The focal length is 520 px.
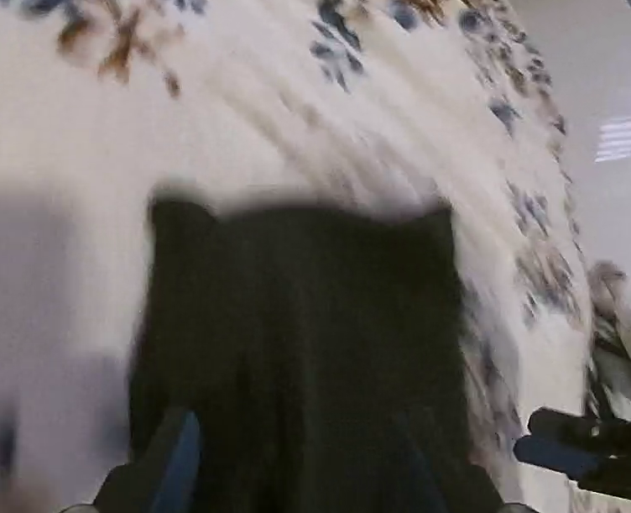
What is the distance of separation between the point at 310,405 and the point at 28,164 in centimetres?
15.1

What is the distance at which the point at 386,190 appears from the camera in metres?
0.34

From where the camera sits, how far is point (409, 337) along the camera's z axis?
294 millimetres

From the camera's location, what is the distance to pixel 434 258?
13.29 inches

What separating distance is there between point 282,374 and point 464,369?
16.4 cm

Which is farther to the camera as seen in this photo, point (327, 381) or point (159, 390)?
point (327, 381)

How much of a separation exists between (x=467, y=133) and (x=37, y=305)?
0.43m

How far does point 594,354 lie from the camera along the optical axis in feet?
2.18

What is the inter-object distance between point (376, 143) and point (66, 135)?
223 mm

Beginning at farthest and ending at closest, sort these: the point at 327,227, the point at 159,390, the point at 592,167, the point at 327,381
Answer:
the point at 592,167, the point at 327,227, the point at 327,381, the point at 159,390

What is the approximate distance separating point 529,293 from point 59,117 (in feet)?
1.51

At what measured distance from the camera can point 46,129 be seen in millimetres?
173

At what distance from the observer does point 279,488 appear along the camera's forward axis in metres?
0.19

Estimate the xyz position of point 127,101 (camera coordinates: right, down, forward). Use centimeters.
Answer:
(-8.0, -6.8, 20.7)

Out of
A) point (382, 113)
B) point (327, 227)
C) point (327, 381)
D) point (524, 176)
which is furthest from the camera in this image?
point (524, 176)

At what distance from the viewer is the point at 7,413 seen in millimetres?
135

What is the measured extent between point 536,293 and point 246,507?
0.43 m

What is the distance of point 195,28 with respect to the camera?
25.0 cm

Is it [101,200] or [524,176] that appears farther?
[524,176]

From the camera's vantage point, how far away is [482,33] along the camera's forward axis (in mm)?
645

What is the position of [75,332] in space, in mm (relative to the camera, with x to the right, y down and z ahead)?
(-82, 25, 162)

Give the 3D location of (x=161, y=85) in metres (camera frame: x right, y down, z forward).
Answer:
(-0.070, -0.080, 0.223)

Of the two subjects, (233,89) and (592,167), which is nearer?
(233,89)
